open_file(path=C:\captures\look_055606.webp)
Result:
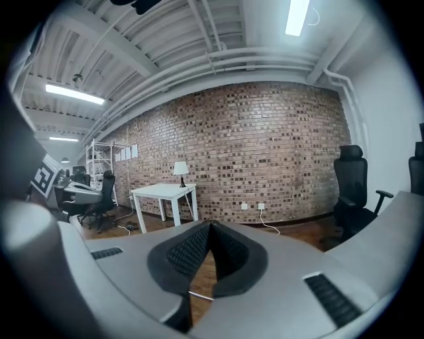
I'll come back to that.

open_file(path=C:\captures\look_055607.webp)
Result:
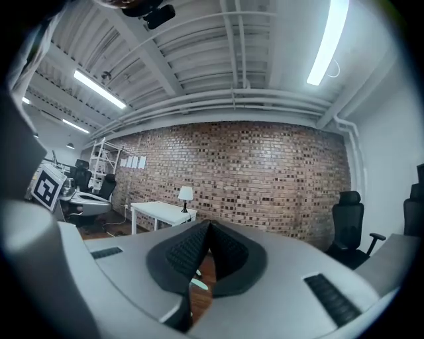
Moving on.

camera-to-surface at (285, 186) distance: 1.2 m.
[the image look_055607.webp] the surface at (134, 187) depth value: 1.8 m.
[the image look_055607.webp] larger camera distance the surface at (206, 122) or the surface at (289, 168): The surface at (206, 122).
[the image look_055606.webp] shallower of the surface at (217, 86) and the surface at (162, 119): The surface at (217, 86).
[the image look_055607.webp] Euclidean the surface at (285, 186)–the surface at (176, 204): 1.7 m.
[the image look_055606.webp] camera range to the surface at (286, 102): 1.1 m.
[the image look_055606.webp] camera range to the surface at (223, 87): 1.3 m.
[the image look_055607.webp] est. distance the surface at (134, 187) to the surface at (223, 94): 2.4 m.
